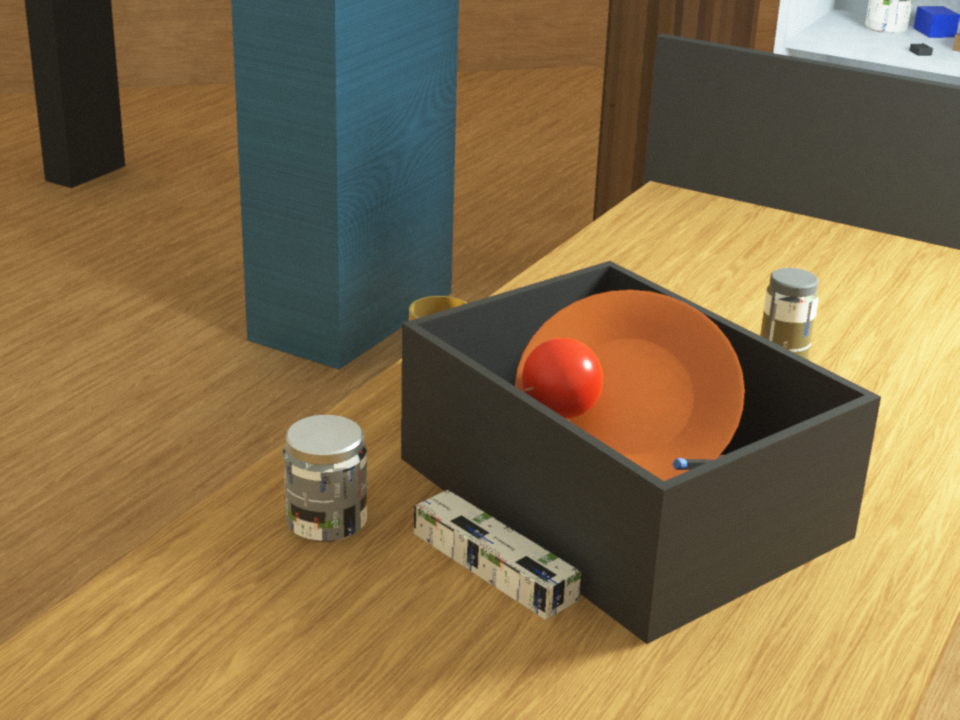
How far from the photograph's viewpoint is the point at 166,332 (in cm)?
321.7

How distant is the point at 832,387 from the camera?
1461 mm

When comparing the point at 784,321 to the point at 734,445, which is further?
the point at 784,321

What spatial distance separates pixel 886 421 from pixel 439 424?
1.859ft

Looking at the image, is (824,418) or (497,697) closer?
(497,697)

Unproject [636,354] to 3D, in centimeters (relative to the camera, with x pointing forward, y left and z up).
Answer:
(152.1, -16.5, 0.6)

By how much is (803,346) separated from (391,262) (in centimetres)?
154.1

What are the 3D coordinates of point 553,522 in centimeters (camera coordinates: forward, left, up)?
(141.0, -7.2, -15.9)

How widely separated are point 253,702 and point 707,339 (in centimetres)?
59.7

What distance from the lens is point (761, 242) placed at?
7.247ft

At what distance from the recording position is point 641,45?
2.99m

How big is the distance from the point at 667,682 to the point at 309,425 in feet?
1.45

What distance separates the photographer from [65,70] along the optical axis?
12.573 feet

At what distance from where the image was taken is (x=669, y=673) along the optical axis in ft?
4.28

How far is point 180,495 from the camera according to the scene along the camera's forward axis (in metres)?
2.64

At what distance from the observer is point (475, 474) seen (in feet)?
4.92

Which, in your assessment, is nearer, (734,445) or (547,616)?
(547,616)
